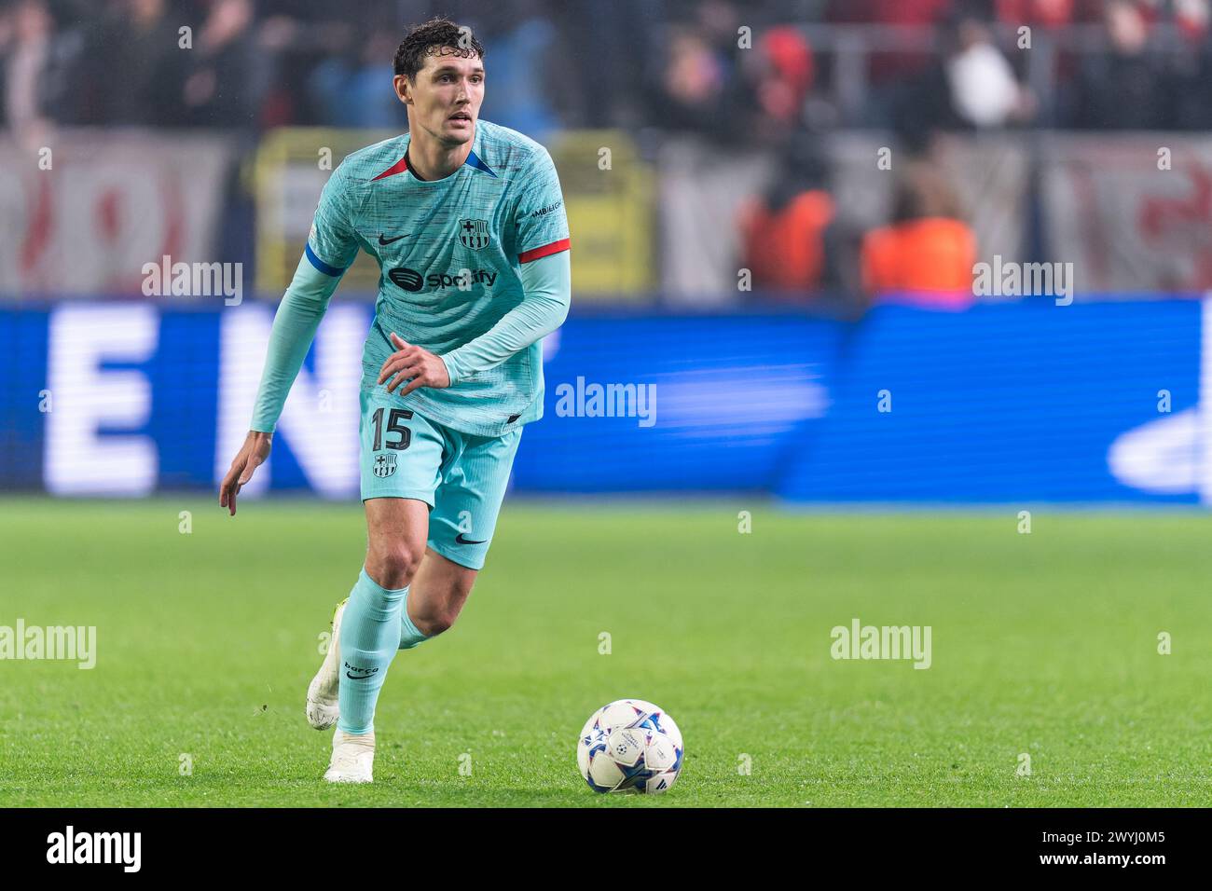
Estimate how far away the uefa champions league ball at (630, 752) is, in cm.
573.4
